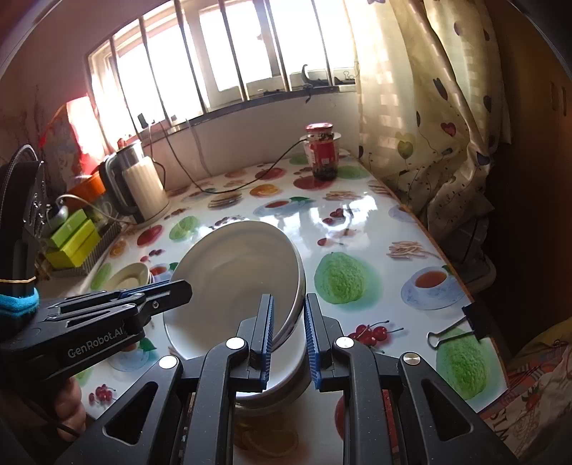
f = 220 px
Question: checking depth order, the spot at pixel (x=193, y=68) or the spot at pixel (x=213, y=372) nearer the camera?
1: the spot at pixel (x=193, y=68)
2: the spot at pixel (x=213, y=372)
Answer: 2

Question: Depth reading at the spot at pixel (x=458, y=131)?
1: 17 inches
2: 27 inches
Answer: 1

Question: If you stretched a string from the spot at pixel (x=230, y=378) straight to the spot at pixel (x=336, y=126), how long would it be?
1: 29 inches
2: 86 inches
3: 50 inches
4: 17 inches
Answer: 1

Question: Distance, the spot at pixel (x=426, y=176) to the spot at pixel (x=294, y=275)?
1: 11 inches
2: 22 inches
3: 3 inches
4: 6 inches
Answer: 2

Question: Seen from the camera, which is farther off, the spot at pixel (x=426, y=176) or the spot at pixel (x=230, y=378)?
1: the spot at pixel (x=230, y=378)
2: the spot at pixel (x=426, y=176)
Answer: 2

Question: What's the as-the-crow-flies distance from the spot at pixel (x=213, y=372) to the spot at pixel (x=193, y=68)?
1: 31 inches
2: 57 inches
Answer: 1

Question: Could you figure out which of the spot at pixel (x=336, y=126) and the spot at pixel (x=294, y=275) is farther away?
1: the spot at pixel (x=294, y=275)
2: the spot at pixel (x=336, y=126)
Answer: 2

